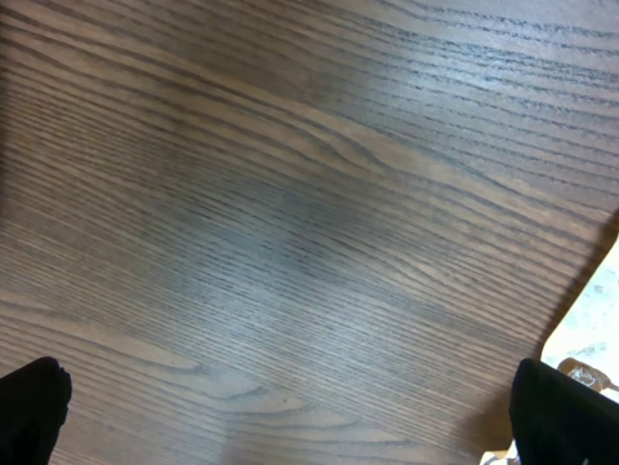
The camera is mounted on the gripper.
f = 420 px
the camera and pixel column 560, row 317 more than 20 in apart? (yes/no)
no
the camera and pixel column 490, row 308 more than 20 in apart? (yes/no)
no
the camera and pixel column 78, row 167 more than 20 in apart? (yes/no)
no
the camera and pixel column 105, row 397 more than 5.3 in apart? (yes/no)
yes
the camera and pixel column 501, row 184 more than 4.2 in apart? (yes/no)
yes
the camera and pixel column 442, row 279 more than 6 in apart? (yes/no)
yes
